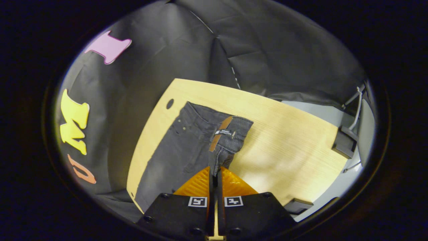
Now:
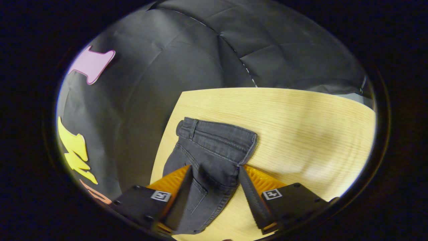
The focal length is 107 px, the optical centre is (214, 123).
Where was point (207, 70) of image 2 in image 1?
[198, 64]
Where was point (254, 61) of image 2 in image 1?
[240, 62]
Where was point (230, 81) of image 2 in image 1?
[215, 76]
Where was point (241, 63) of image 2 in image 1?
[228, 62]
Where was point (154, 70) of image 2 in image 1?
[158, 59]
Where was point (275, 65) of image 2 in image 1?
[257, 68]
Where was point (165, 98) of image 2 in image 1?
[160, 81]
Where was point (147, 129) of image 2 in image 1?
[142, 103]
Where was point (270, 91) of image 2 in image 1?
[225, 87]
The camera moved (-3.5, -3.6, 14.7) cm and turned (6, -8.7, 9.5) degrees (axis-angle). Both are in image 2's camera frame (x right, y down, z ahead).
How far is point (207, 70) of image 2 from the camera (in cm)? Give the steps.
In image 1: (198, 64)
Lens distortion: too large to triangulate
Depth ≈ 45.1 cm
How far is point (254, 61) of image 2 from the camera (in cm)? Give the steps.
In image 1: (240, 62)
Lens distortion: too large to triangulate
Depth ≈ 51.9 cm
